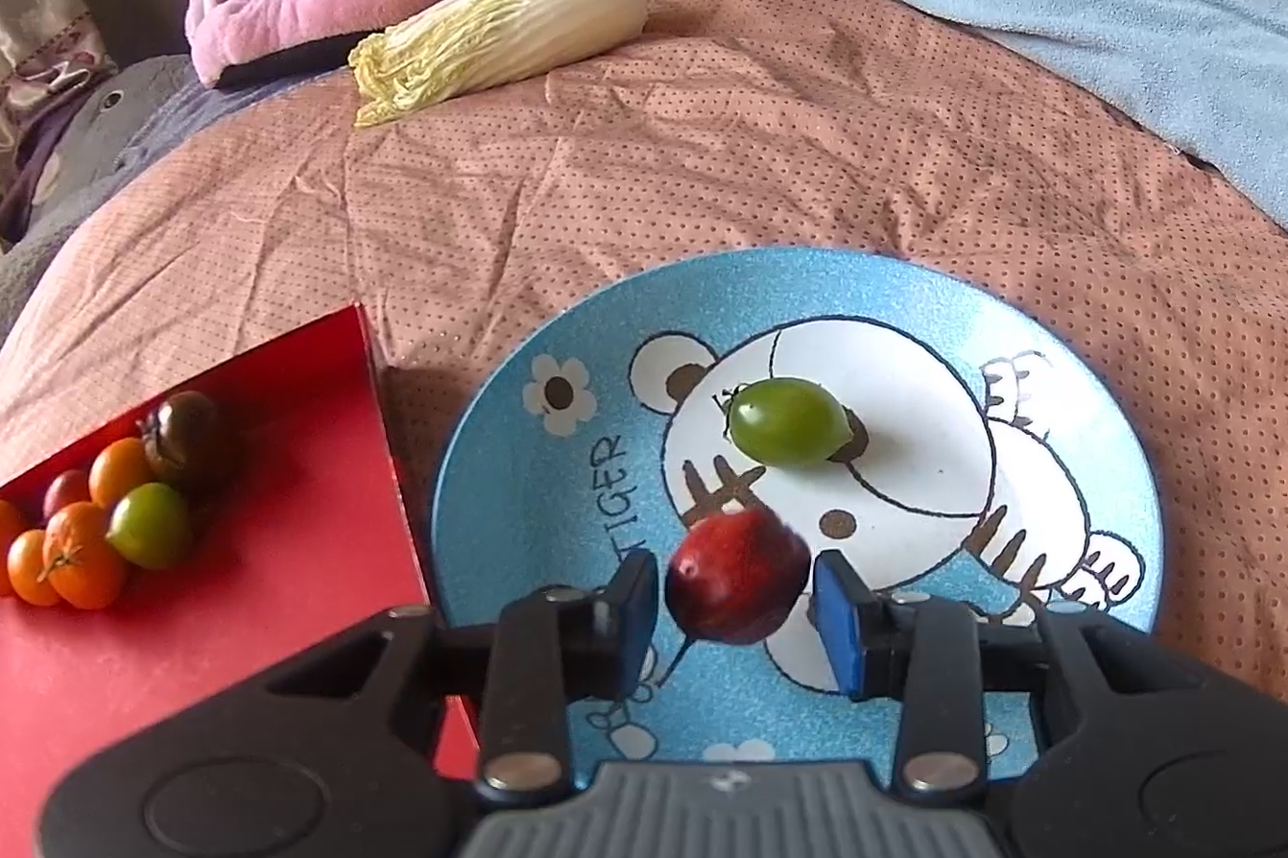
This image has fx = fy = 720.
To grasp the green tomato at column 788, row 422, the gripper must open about 3.7 cm.
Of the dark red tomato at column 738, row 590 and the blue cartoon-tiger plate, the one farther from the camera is the blue cartoon-tiger plate.
